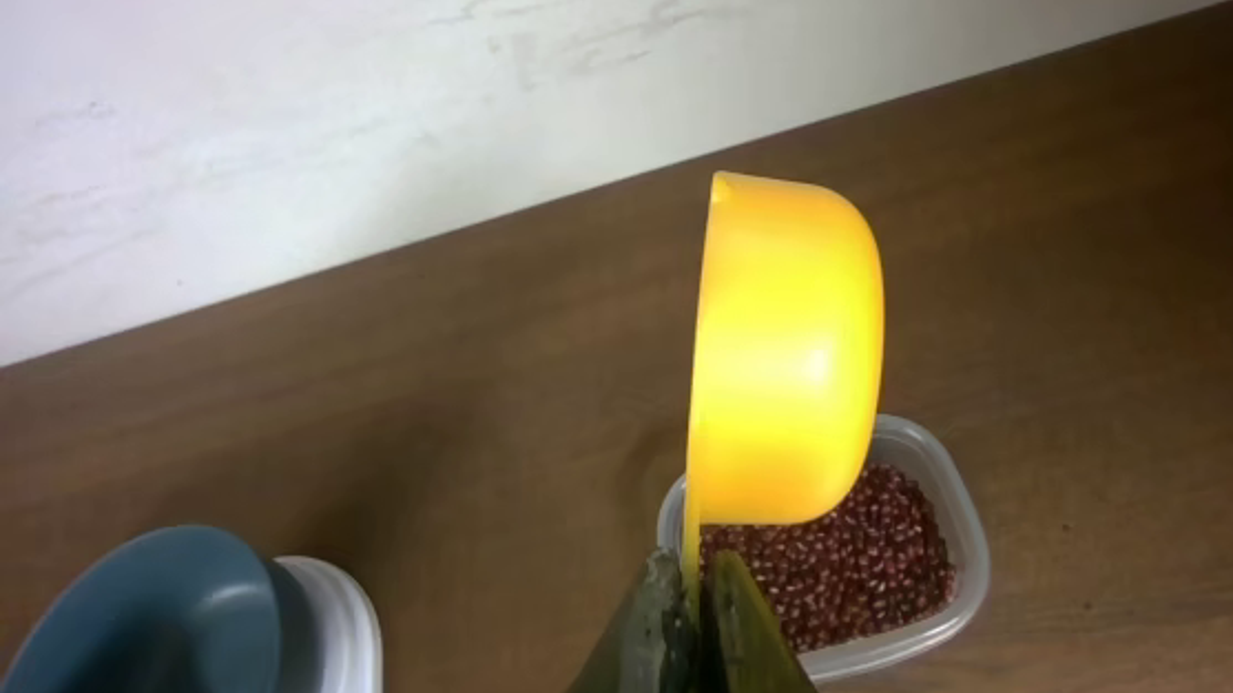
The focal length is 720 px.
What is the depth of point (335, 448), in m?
0.534
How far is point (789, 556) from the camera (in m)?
0.387
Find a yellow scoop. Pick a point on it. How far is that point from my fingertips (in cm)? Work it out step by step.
Where the fingertips would meet: pixel (700, 586), depth ≈ 9.5 cm
Yellow scoop: pixel (789, 291), depth ≈ 10.0 cm
Ahead = object depth − fingertip depth = 10.0 − 9.5 = 0.5 cm
Right of the fingertips ≈ 1.2 cm
Down from the fingertips ≈ -3.9 cm
Total distance = √(ahead² + right² + down²) = √(0.5² + 1.2² + (-3.9)²) = 4.1 cm
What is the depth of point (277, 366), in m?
0.584
